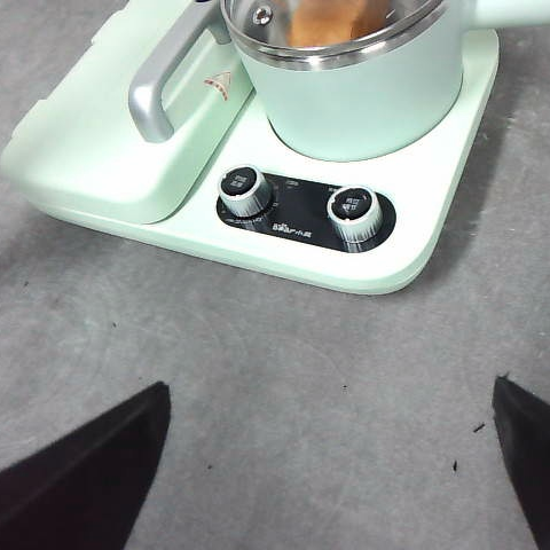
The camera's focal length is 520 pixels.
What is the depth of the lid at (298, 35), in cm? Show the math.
Actual size ≈ 11.3 cm
Opposite edges: (233, 35), (417, 35)
Size in the image = 417 - 233 = 184 px
Distance from the camera = focal length × actual size / size in the image = 520 × 11.3 / 184 = 31.9 cm
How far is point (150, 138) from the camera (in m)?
0.371
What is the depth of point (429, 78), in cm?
33.0
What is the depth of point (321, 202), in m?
0.356
